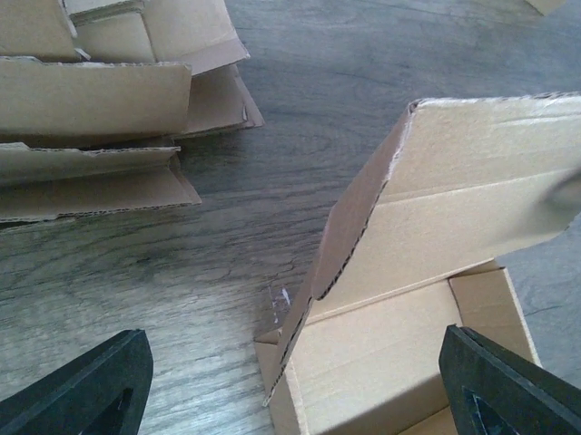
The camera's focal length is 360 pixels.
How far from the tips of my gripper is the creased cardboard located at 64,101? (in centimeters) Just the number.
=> 14.5
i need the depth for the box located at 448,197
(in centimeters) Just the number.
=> 13.4
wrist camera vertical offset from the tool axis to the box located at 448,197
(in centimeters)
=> up 2.3
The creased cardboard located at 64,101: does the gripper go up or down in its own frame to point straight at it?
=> up
